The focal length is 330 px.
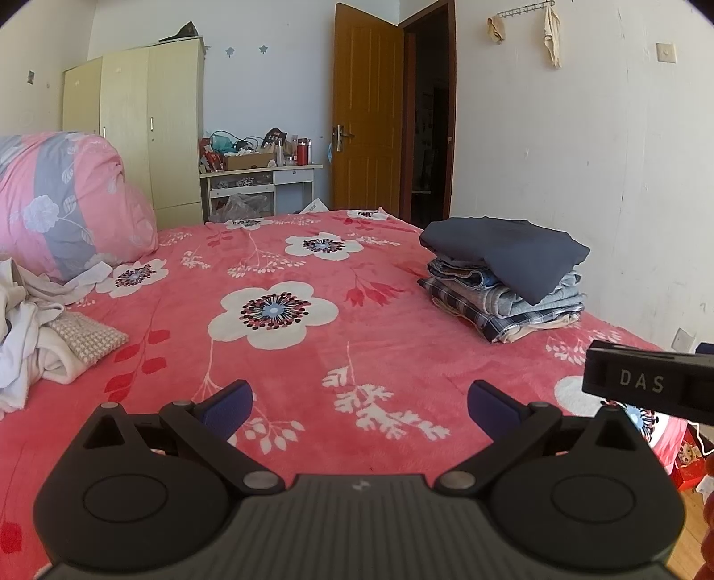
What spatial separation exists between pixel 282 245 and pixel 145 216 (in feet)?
1.61

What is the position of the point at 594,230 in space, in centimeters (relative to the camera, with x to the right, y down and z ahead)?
(102.2, -32.3, 115.4)

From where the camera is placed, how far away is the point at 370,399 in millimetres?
395

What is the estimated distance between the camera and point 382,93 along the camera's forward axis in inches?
91.09

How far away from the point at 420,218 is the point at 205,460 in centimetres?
338.6

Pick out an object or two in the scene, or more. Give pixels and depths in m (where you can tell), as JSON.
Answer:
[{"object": "white desk", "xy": [263, 178], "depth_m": 2.145}, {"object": "light switch", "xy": [666, 53]}, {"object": "hook rail", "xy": [527, 9]}]

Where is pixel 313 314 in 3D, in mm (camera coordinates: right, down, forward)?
(-84, 18, 603)

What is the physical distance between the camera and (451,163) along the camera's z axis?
81.07 inches

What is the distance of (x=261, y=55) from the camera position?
2.01m

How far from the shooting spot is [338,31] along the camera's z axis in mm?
1817

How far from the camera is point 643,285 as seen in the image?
3.150ft

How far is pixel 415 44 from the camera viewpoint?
227.9 cm

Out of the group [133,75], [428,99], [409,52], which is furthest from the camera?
[428,99]

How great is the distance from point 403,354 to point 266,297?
1.042 feet

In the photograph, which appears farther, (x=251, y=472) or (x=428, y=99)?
(x=428, y=99)

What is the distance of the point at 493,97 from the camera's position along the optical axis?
152.6 cm

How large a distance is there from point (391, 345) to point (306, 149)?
2.10 meters

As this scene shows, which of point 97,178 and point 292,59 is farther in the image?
point 292,59
